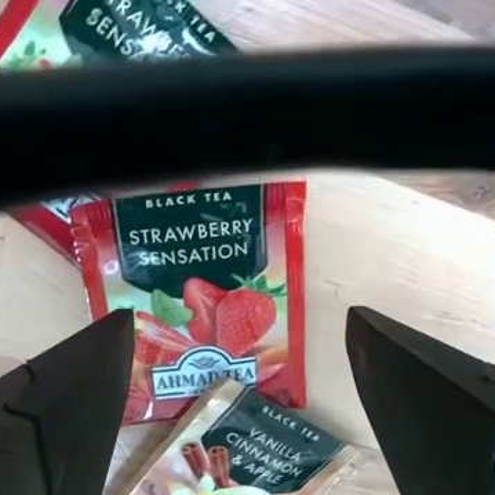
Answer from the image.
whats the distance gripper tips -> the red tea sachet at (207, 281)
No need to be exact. 31 millimetres
